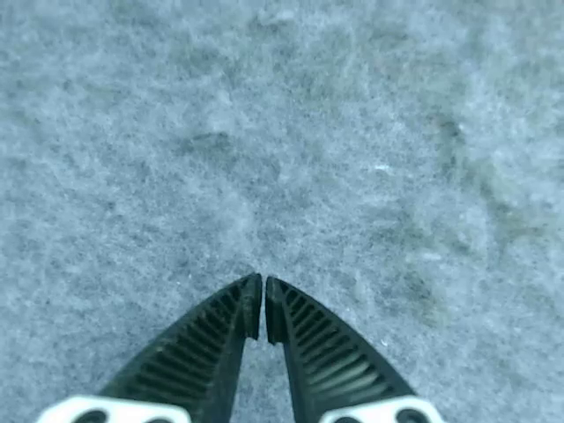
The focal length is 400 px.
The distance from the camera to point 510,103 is 5.4 inches.
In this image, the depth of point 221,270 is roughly 5.3 inches.
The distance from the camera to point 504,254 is 5.1 inches.
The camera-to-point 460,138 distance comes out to 5.4 inches.
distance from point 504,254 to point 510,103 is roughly 2.1 inches
